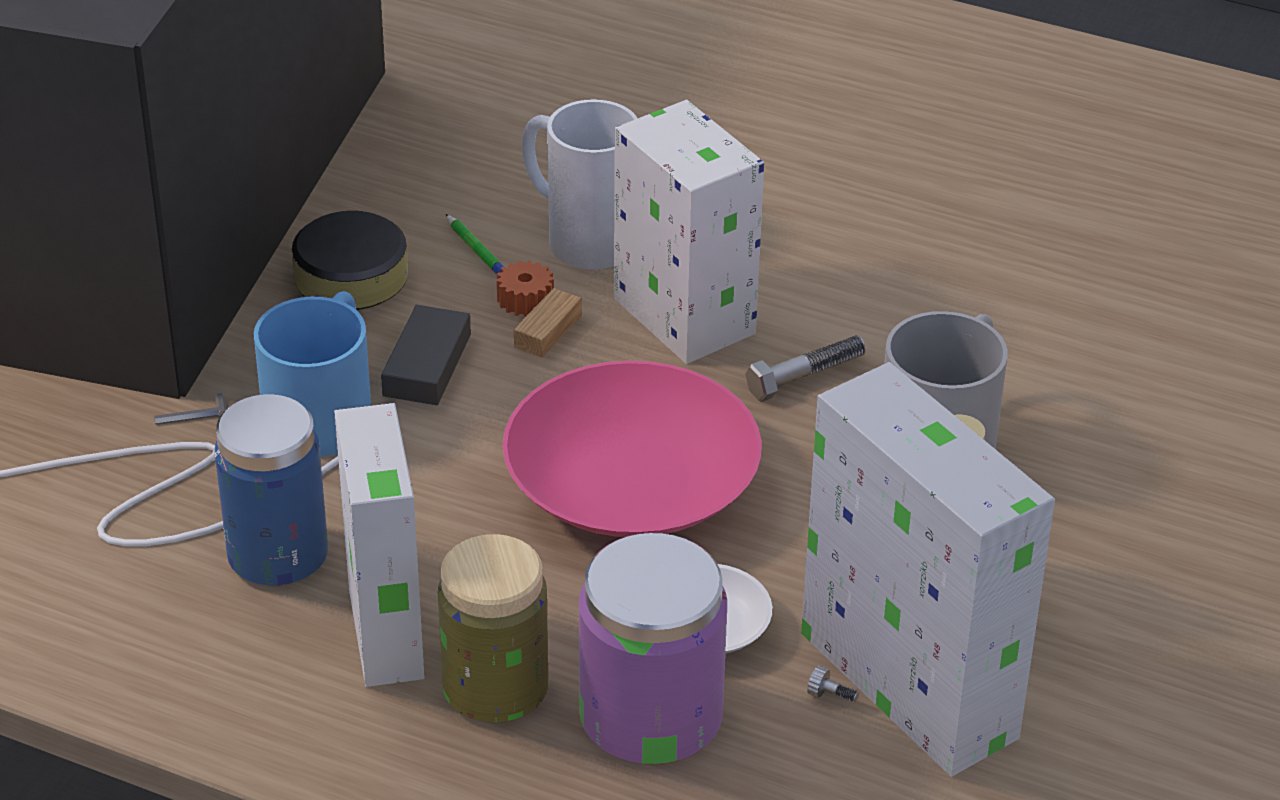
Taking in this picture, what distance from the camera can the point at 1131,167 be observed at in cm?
216.9

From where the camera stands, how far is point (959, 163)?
7.123 feet

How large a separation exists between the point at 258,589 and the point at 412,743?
17.4cm

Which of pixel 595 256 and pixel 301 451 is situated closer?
pixel 301 451

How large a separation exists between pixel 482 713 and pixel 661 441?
290 millimetres

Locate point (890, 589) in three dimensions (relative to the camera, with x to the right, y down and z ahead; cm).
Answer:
(15.2, 11.5, 165.3)

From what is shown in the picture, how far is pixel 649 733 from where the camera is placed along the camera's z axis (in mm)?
1658

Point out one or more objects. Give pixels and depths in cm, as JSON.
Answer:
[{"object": "box", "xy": [923, 566], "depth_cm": 161.1}, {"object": "pen", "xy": [475, 244], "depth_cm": 207.0}]

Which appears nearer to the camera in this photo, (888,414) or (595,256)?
(888,414)

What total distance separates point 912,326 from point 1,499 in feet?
2.08

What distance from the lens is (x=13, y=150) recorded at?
1833 millimetres

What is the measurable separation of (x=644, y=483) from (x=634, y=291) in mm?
188

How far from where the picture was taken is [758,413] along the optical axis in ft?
6.35

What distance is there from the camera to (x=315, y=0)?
206.1cm

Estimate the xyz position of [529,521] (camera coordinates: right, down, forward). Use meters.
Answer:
(-0.075, 0.082, 1.849)

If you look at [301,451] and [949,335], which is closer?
[301,451]

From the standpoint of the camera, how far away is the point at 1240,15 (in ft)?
11.87

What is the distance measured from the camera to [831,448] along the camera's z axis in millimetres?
1648
